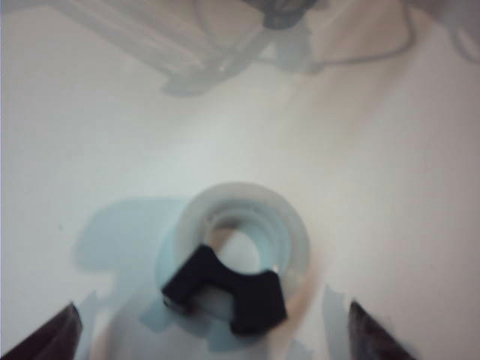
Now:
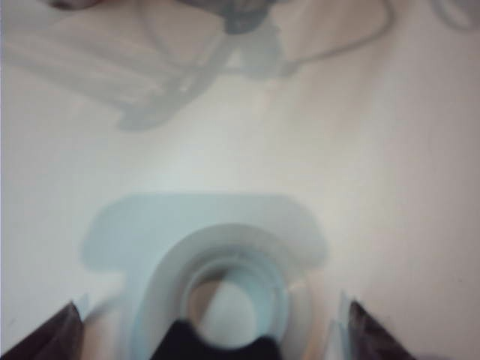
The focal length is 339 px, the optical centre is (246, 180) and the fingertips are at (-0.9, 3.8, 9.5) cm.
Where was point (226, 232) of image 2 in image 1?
[246, 189]
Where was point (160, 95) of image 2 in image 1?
[201, 70]
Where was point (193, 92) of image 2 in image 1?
[229, 72]
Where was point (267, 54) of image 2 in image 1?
[297, 51]
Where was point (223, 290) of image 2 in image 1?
[236, 237]
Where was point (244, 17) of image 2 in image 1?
[281, 16]
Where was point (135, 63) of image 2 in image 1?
[183, 39]
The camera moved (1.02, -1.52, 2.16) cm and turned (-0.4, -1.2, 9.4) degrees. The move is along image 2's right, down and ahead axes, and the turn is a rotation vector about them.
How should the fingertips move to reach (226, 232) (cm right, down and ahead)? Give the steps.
In image 1: (246, 189)
Lens distortion: small
Without the rotation = (246, 189) rotated by (0.4, 1.2, -9.4) degrees = (254, 186)
Parallax in y = 186 − 232 = -46 px
Pixels from centre = 186 − 180 = 6 px
Depth = (focal length × move down − pixels from centre × move ahead) ÷ parallax = (339 × (-1.52) − 6 × 2.16) ÷ (-46) = (-515.28 − 12.96) ÷ (-46) = -528.24 ÷ (-46) = 11.5 cm
Right of the camera = (x − centre x) × depth ÷ focal length = (226 − 246) × 11.5 ÷ 339 = -0.7 cm
Down from the camera = (y − centre y) × depth ÷ focal length = (232 − 180) × 11.5 ÷ 339 = 1.8 cm
Offset = (right, down, depth) − fingertips = (-0.7, 1.8, 11.5) − (-0.9, 3.8, 9.5) = (0.2, -2.0, 2.0) cm
Between the fingers? no
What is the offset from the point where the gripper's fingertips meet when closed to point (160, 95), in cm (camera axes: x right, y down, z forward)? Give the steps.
In image 1: (201, 70)
Lens distortion: small
Without the rotation = (201, 70) rotated by (0.4, 1.2, -9.4) degrees = (191, 76)
Parallax in x = 191 − 160 = 31 px
Pixels from centre = 191 − 246 = -55 px
Depth = (focal length × move right − pixels from centre × move ahead) ÷ parallax = (339 × 1.02 − (-55) × 2.16) ÷ 31 = (345.78 − (-118.8)) ÷ 31 = 464.58 ÷ 31 = 15.0 cm
Right of the camera = (x − centre x) × depth ÷ focal length = (160 − 246) × 15.0 ÷ 339 = -3.8 cm
Down from the camera = (y − centre y) × depth ÷ focal length = (95 − 180) × 15.0 ÷ 339 = -3.8 cm
Offset = (right, down, depth) − fingertips = (-3.8, -3.8, 15.0) − (-0.9, 3.8, 9.5) = (-2.9, -7.6, 5.5) cm
Between the fingers? no
